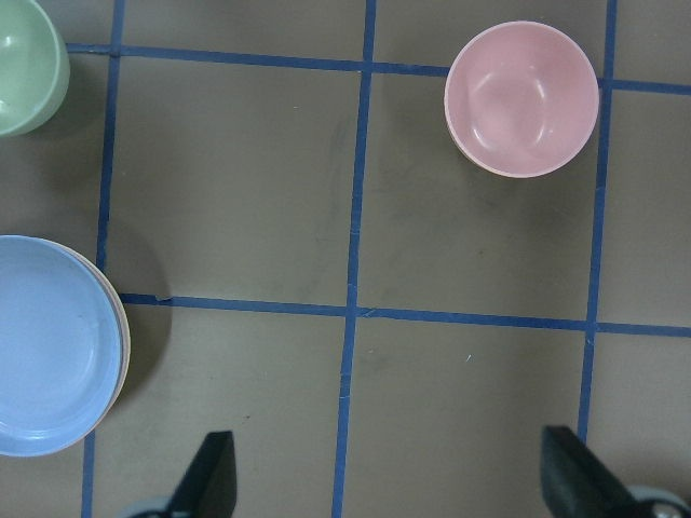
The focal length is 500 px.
Measured left/right from the fingertips, the blue plate @ (61, 334) sits 29 cm left.
The axial distance from the jaws to the pink plate @ (522, 97) is 34 cm.
Laterally, the pink plate @ (522, 97) lies away from the gripper tips by 15 cm right.
